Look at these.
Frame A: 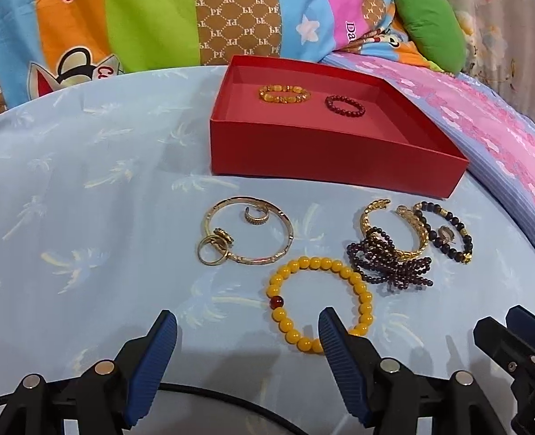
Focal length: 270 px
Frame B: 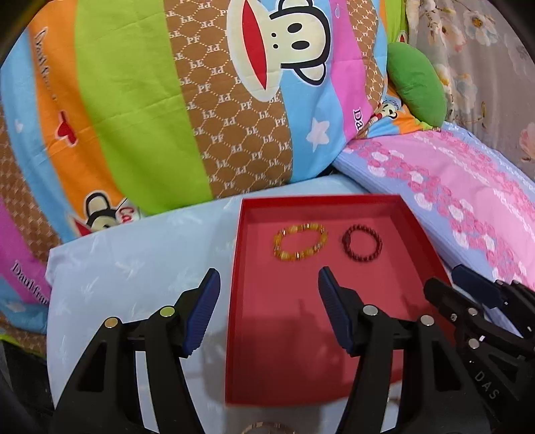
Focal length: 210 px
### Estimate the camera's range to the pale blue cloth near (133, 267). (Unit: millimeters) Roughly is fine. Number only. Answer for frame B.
255

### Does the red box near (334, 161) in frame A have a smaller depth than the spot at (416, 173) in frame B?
Yes.

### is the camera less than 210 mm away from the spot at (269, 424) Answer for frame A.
Yes.

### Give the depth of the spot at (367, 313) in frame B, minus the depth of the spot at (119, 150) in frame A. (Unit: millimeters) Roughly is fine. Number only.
-168

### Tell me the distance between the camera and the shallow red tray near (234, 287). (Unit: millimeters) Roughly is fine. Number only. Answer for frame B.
189

